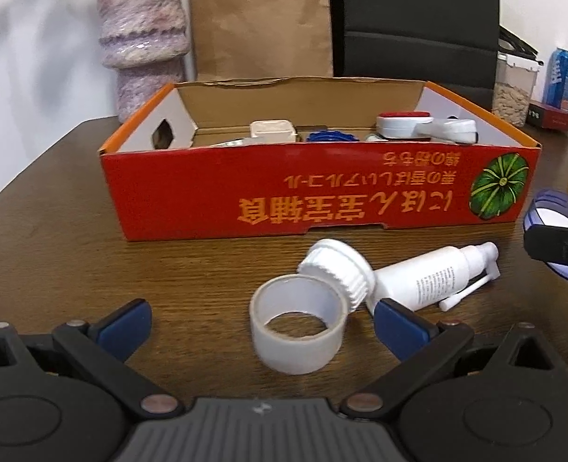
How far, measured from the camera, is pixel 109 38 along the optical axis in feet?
1.223

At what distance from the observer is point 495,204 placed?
24.4cm

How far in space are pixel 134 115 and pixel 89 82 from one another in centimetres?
37.8

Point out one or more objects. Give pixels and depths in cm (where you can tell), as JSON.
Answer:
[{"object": "black bag", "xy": [410, 4], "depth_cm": 38.4}, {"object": "brown paper bag", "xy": [260, 9], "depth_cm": 42.0}, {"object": "box", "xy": [313, 202], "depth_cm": 22.7}, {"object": "white tape roll", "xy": [298, 336]}, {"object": "white ribbed cap", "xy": [335, 268], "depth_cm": 16.7}, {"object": "white spray bottle", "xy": [429, 277], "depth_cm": 17.4}]

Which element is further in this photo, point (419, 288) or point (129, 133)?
point (129, 133)

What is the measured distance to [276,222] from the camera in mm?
235

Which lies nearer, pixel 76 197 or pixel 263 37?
pixel 76 197

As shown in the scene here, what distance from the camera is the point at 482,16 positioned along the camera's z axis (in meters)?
0.383

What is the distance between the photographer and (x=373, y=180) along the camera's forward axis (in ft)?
0.723

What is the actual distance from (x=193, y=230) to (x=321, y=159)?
0.098m

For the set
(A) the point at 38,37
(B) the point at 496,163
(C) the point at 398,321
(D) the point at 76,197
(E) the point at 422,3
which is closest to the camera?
(C) the point at 398,321

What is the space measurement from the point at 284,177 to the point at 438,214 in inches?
4.77

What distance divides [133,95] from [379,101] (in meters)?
0.335

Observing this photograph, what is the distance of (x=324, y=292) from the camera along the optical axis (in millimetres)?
168

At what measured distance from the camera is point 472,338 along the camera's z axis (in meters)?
0.089

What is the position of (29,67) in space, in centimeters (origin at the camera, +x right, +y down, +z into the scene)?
(-47.7, -30.5, 47.6)

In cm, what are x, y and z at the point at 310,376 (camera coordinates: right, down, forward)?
(1.3, 6.8, 15.4)

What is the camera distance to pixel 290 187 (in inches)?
8.59
